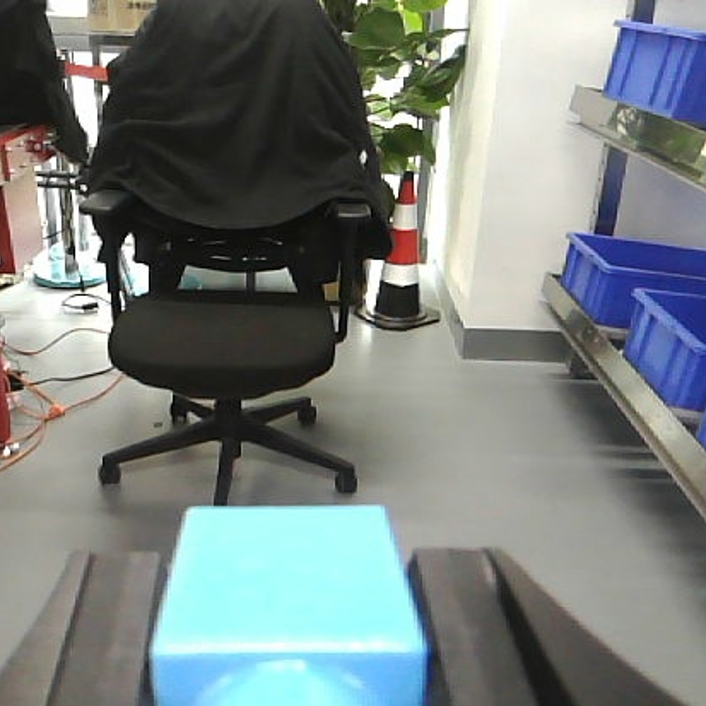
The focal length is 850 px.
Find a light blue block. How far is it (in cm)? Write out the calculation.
Pixel: (289, 657)
Opposite edges: (151, 663), (424, 663)
Apparent span = 424 - 151 = 273 px
Physical span: about 2.8 cm
Distance = focal length * physical span / apparent span = 850 * 2.8 / 273 = 8.7 cm
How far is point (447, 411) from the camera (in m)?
2.373
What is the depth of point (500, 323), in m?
2.600
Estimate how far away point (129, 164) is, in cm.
194.9
